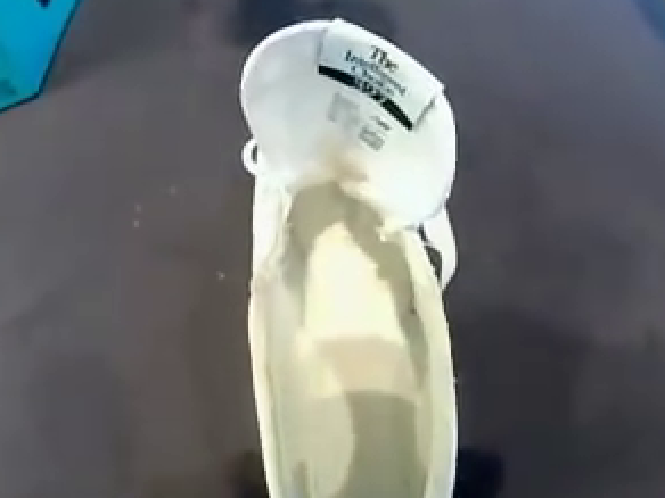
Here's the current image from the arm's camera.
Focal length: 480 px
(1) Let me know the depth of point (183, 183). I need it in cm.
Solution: It's roughly 31.1 centimetres from the lens.
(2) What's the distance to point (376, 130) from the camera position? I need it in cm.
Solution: I'd say 15.6 centimetres.
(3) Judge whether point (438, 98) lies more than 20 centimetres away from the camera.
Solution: No.
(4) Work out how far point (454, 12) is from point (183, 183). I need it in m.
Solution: Estimated: 0.261 metres.
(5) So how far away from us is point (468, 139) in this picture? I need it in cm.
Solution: Looks like 31.2 centimetres.
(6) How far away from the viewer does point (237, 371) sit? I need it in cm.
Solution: I'd say 25.9 centimetres.
